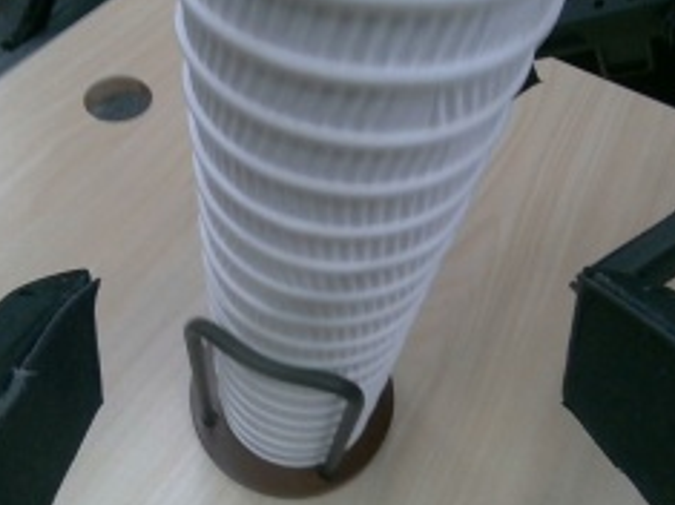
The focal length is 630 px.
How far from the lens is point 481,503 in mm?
322

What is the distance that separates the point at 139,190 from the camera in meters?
0.405

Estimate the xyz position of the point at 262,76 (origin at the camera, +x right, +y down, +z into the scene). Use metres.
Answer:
(-0.015, -0.034, 0.120)

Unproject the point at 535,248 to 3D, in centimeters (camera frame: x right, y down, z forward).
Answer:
(12.9, -0.3, 42.7)

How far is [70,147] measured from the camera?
1.368 ft

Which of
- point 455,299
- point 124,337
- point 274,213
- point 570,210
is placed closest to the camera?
point 274,213

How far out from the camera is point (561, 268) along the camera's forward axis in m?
0.421

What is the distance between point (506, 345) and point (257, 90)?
29.4 cm

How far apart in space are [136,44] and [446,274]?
11.99 inches

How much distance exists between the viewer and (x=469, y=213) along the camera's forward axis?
1.430 feet

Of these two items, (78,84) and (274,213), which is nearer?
(274,213)

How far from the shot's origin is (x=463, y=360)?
1.213 feet

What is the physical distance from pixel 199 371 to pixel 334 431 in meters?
0.063

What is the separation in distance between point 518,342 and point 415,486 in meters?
0.112

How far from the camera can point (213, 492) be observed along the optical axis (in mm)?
303

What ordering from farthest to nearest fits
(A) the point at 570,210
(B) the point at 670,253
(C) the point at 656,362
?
(A) the point at 570,210 → (B) the point at 670,253 → (C) the point at 656,362

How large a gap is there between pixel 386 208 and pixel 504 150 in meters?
0.353

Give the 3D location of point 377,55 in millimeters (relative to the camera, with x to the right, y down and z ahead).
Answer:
(7, -35, 114)

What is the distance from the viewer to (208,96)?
5.25 inches

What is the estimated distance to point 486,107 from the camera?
0.441 ft

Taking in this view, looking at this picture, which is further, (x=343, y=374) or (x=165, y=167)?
(x=165, y=167)

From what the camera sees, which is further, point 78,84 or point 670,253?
point 78,84

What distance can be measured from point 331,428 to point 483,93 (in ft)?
0.564
